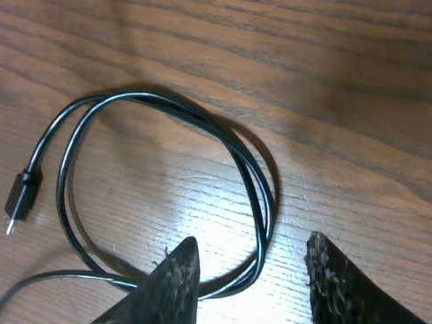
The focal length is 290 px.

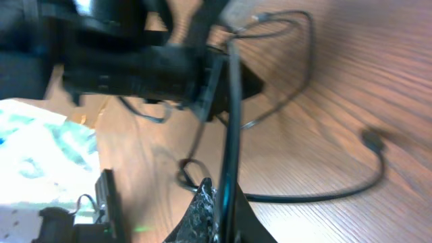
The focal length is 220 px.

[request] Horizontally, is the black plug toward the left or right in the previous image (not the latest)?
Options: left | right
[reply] left
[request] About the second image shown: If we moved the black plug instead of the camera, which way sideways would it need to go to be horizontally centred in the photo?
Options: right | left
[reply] left
